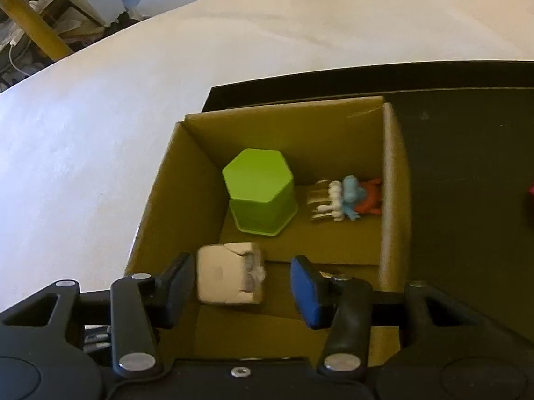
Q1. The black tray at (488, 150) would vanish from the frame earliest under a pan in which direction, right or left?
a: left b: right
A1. a

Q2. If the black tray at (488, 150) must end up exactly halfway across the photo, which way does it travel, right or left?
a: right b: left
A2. b

